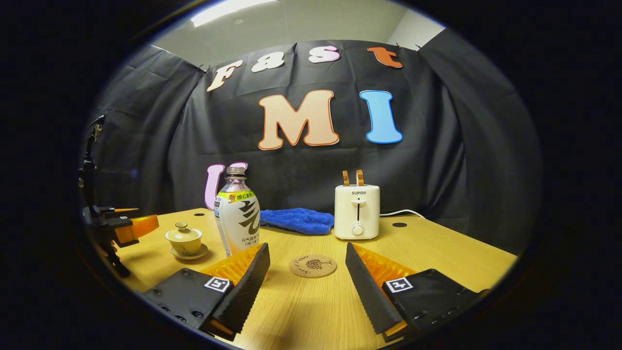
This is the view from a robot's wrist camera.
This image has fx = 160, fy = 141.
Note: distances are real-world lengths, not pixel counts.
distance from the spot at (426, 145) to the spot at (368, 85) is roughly 40.7 cm
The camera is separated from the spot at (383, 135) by 57.0 cm.
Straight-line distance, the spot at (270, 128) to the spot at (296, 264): 64.5 cm.
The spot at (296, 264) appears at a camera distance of 26.4 cm.
